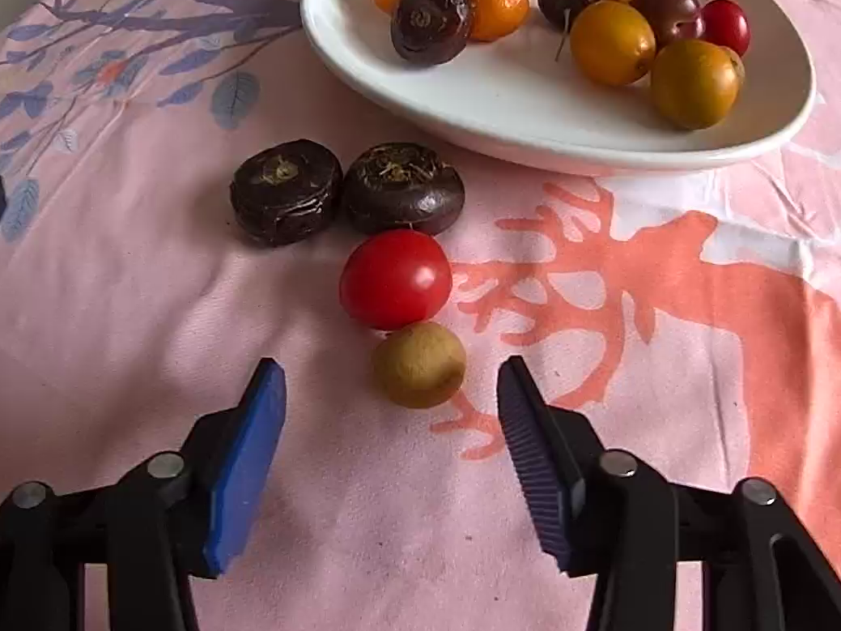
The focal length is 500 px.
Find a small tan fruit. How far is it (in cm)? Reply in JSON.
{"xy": [420, 364], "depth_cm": 12.6}
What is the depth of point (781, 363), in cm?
12.6
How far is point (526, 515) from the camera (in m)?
0.117
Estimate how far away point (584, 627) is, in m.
0.096
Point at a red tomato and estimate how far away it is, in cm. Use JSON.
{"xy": [396, 279], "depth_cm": 13.7}
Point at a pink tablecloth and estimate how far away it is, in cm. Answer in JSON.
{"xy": [766, 444], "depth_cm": 11.3}
